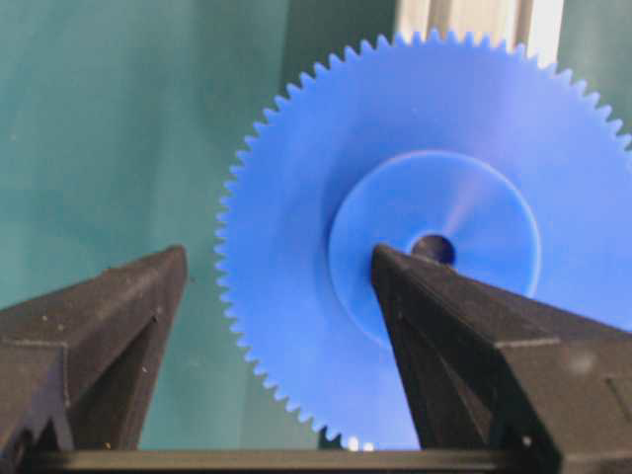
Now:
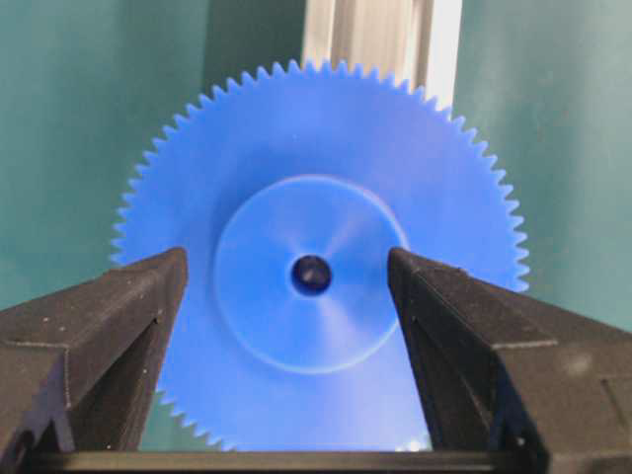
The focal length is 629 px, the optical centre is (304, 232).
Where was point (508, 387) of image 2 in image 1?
on the gripper
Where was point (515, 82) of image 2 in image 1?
[612, 57]
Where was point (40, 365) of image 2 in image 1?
on the gripper
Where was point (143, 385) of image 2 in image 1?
on the gripper
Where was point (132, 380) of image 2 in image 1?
on the gripper
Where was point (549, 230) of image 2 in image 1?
out of view
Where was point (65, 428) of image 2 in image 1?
on the gripper
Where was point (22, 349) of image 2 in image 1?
on the gripper
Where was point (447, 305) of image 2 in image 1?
on the gripper
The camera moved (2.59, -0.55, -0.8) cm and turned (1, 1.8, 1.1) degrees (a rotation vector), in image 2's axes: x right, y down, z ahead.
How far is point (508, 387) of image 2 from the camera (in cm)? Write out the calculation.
Same point in image 1: it moves with the camera, so can't triangulate
Depth ~ 9.2 cm
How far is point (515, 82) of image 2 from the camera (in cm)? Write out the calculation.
Same point in image 1: (612, 57)
Lens distortion: small
Without the rotation = (612, 57) rotated by (-1, -1.8, -1.1) degrees = (583, 66)
Shift in x = 583 - 515 = 68 px
Pixels from centre = 583 - 304 = 279 px
Depth = (focal length * move right - pixels from centre * move ahead) / shift = (629 * 2.59 - 279 * (-0.8)) / 68 = (1629.11 - (-223.2)) / 68 = 1852.31 / 68 = 27.2 cm
